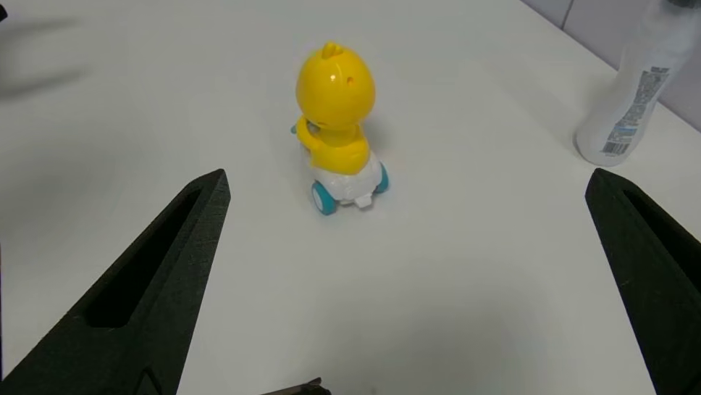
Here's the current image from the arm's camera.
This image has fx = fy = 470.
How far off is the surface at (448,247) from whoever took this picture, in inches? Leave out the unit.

13.6

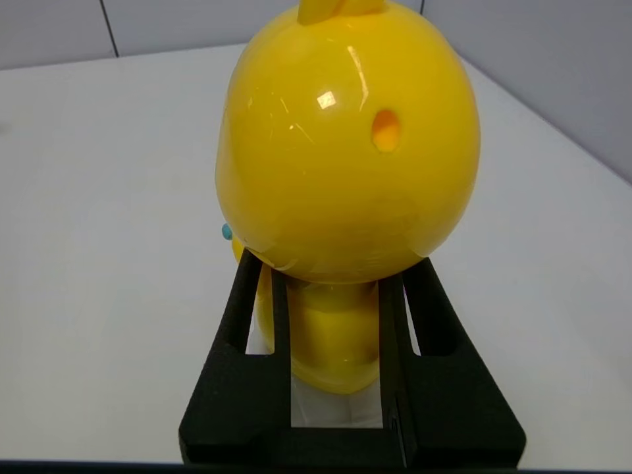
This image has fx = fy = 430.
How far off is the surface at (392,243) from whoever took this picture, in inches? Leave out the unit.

3.2

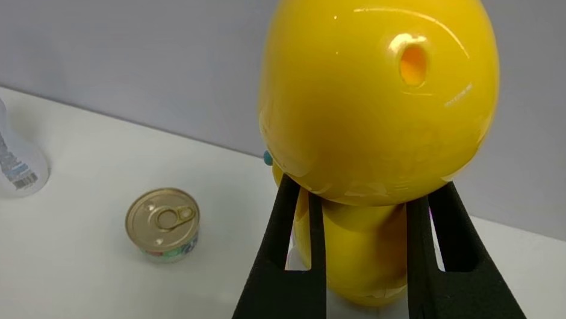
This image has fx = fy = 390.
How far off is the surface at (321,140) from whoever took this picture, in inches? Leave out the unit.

3.1

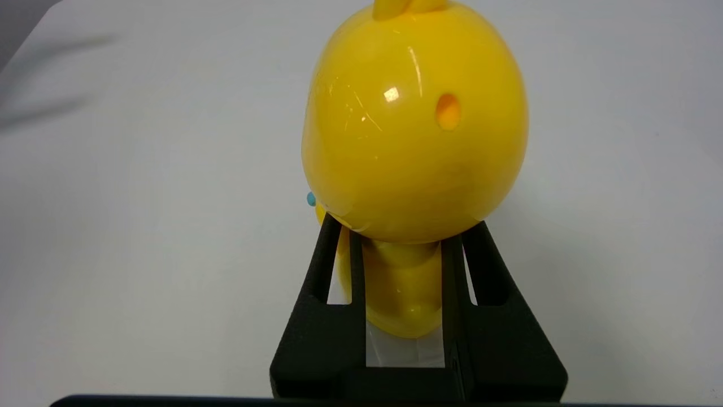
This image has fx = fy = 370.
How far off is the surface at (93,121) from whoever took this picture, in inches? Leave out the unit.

10.7

